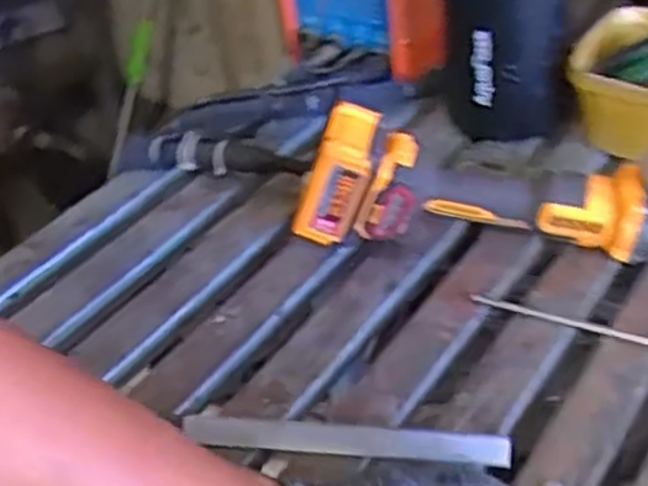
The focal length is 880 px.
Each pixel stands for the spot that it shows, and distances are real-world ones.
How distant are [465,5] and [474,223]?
0.20 m

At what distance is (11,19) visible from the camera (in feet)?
7.21

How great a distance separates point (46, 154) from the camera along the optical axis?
67.85 inches

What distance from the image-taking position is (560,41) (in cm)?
83.5

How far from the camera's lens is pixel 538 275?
2.428 feet

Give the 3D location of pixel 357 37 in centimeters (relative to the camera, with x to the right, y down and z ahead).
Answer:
(3.9, -22.7, 100.4)

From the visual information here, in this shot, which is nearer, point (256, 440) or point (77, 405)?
point (77, 405)

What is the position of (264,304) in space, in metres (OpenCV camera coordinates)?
(-0.050, 0.054, 0.786)

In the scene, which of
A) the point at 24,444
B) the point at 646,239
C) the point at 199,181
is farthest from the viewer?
the point at 199,181

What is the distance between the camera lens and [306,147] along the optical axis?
0.97 metres

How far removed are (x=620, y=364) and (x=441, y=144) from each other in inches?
14.74

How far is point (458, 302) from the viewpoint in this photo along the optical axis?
0.74m

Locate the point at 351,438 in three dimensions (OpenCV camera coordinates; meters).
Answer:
(0.020, 0.141, 0.632)

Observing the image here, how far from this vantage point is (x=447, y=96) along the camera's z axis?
0.93m

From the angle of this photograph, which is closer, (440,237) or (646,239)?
(646,239)

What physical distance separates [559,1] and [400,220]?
0.25 meters

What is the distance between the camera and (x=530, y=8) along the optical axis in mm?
769

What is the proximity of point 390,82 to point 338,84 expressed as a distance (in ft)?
0.18

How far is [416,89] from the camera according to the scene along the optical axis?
3.167 feet

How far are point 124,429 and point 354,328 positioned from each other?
29.1 centimetres

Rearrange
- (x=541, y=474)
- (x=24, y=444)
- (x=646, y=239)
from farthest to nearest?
(x=646, y=239) → (x=541, y=474) → (x=24, y=444)

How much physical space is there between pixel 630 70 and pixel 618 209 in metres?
0.21

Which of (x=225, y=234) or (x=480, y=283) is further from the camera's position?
(x=225, y=234)
